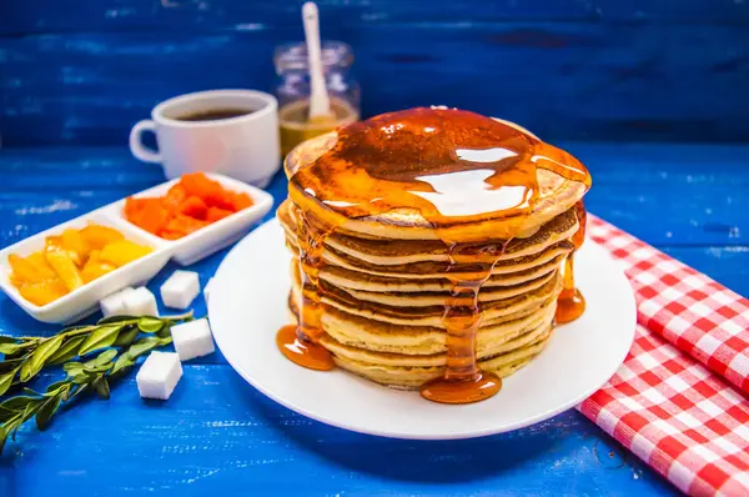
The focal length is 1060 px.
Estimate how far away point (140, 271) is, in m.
0.609
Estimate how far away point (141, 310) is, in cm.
58.4
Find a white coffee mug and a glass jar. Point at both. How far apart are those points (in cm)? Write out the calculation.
White coffee mug: at (214, 136), depth ≈ 72.1 cm
Glass jar: at (301, 90), depth ≈ 79.0 cm
Gap in the image plane ≈ 6.9 cm
Depth gap = 79.0 - 72.1 = 6.9 cm
Total distance = √(gap in the image plane² + depth gap²) = √(6.9² + 6.9²) = 9.8 cm
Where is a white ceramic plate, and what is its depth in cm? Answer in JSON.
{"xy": [407, 411], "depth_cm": 50.9}
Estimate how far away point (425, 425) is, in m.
0.497
